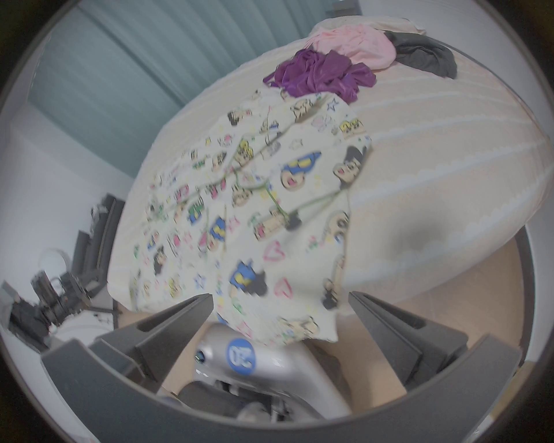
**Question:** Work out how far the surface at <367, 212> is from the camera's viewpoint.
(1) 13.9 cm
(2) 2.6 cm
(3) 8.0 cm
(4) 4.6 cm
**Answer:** 1

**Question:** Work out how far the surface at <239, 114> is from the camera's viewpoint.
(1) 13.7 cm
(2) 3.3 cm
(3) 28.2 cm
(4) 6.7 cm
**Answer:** 3

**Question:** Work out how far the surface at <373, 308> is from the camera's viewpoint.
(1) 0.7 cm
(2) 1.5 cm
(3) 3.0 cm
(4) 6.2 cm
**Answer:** 4

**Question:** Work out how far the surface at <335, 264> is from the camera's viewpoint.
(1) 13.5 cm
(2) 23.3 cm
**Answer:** 1

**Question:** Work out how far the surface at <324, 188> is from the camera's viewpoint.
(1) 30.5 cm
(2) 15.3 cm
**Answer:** 2

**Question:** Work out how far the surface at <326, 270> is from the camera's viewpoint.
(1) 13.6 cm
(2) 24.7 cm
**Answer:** 1

